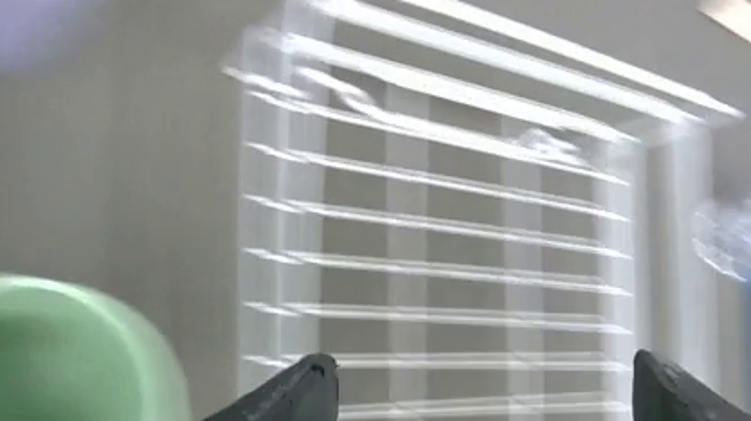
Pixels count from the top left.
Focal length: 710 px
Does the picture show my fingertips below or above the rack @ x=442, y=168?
below
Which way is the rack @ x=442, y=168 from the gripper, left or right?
left
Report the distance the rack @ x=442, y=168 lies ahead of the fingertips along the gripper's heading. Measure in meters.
0.272
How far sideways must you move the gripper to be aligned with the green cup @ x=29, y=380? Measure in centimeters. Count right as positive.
-16.1
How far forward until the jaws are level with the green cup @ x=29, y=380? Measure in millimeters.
49
